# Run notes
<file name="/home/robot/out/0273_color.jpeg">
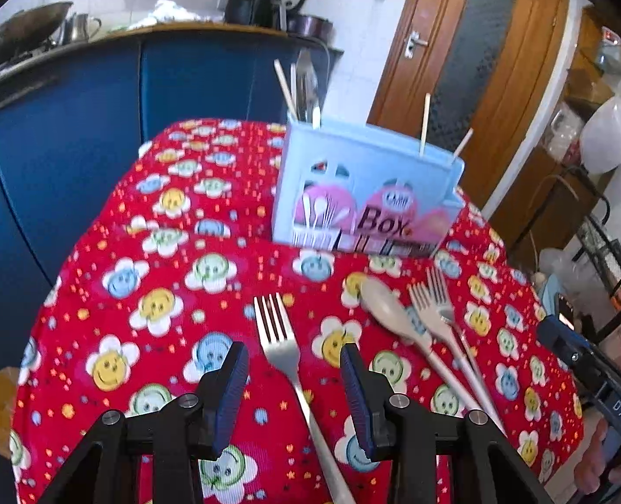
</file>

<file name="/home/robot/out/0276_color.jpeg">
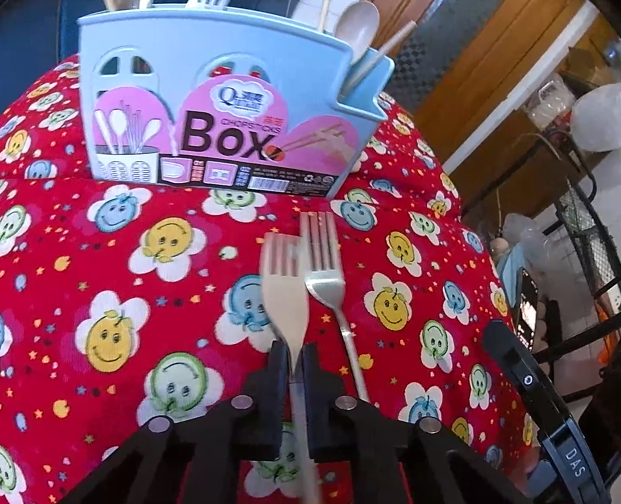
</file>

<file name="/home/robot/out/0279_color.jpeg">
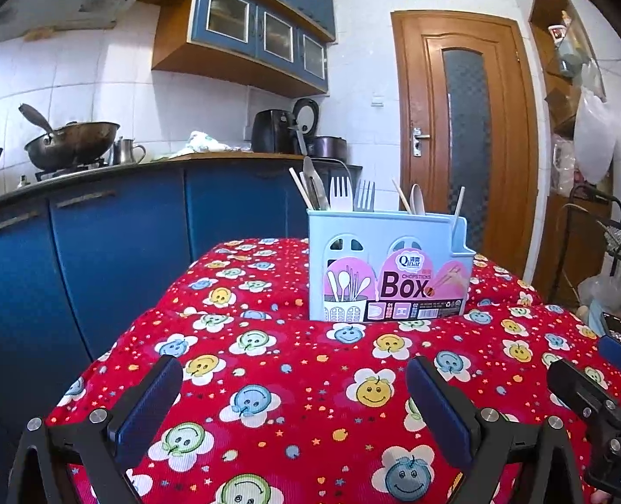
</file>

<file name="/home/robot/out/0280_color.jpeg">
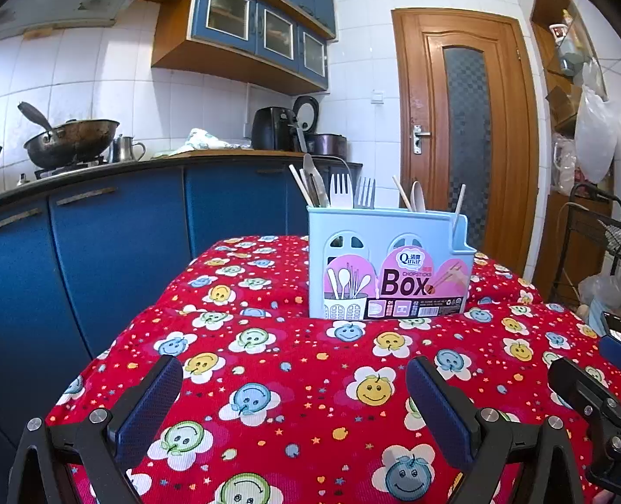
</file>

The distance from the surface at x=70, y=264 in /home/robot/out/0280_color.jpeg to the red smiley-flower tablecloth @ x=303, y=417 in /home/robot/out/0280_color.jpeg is 59.8 cm.
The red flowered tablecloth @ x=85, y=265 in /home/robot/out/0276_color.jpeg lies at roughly 10.2 cm from the camera.
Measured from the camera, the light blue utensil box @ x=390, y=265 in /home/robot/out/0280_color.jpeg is 25.3 cm away.
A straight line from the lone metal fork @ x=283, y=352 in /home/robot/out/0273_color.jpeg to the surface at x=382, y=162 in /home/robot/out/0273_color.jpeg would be 16.0 cm long.
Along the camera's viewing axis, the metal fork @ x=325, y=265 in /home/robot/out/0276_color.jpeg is 15.4 cm out.
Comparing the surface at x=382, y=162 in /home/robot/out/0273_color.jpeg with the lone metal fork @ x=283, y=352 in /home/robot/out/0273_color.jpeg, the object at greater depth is the surface at x=382, y=162 in /home/robot/out/0273_color.jpeg.
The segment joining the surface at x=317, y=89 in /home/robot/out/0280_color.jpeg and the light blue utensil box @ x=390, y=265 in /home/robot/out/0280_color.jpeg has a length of 171.9 cm.
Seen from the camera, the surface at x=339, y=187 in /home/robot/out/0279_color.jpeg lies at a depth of 30.4 cm.
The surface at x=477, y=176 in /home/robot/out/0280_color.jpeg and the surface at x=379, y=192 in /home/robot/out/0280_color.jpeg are 63.3 cm apart.
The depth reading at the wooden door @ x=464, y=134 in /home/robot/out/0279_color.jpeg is 127.2 cm.
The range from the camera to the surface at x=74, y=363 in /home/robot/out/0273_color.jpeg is 11.6 cm.
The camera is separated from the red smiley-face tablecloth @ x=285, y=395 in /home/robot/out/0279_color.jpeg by 16.7 cm.
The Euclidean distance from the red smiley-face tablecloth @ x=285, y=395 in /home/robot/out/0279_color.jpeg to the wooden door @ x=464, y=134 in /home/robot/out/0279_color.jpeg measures 163.9 cm.
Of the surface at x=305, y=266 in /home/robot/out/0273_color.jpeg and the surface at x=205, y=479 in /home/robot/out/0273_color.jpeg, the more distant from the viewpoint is the surface at x=305, y=266 in /home/robot/out/0273_color.jpeg.
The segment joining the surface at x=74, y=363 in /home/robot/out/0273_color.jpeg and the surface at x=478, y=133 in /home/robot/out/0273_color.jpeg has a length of 172.1 cm.
